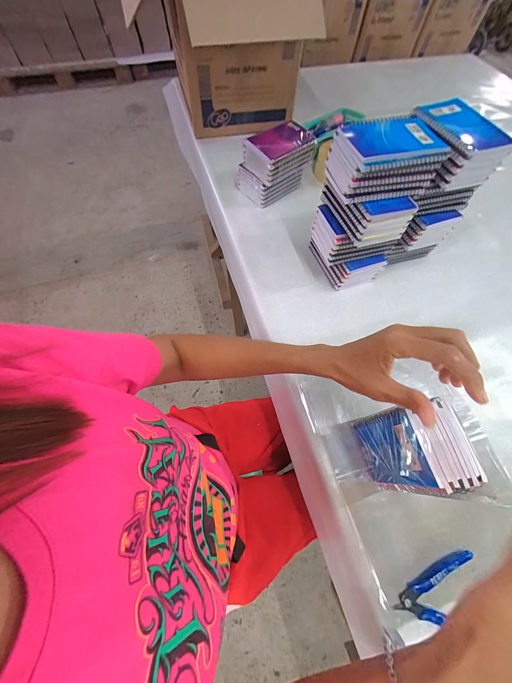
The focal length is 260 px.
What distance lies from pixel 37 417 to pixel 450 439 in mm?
382

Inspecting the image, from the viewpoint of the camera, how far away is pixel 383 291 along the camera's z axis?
0.511m

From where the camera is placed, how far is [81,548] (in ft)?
0.514

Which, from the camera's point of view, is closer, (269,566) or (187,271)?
(269,566)

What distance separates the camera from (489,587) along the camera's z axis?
0.170 meters

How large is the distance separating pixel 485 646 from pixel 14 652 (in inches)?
10.35

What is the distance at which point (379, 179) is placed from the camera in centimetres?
34.6

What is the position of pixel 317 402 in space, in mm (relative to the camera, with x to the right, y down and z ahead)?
(102, 101, 428)

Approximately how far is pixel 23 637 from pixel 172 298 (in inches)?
52.36

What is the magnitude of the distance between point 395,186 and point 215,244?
0.910 metres

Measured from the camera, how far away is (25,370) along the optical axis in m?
0.177

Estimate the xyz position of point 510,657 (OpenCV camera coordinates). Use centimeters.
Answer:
(15.6, 19.3, 15.8)

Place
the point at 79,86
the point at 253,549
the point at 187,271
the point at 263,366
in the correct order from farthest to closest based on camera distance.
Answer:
the point at 79,86, the point at 187,271, the point at 253,549, the point at 263,366

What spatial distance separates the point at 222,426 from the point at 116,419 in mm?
359

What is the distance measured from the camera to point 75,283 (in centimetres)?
135.7

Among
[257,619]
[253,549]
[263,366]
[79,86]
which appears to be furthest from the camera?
[79,86]

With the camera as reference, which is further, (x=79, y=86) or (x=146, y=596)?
(x=79, y=86)

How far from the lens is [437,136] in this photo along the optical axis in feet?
1.143

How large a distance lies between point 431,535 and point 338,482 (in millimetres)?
134

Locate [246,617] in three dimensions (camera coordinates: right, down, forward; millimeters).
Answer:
(-31, 937, 880)

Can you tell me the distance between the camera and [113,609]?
0.160 metres

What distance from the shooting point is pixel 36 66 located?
60.46 inches

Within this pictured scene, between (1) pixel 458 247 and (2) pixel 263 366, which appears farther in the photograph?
(1) pixel 458 247
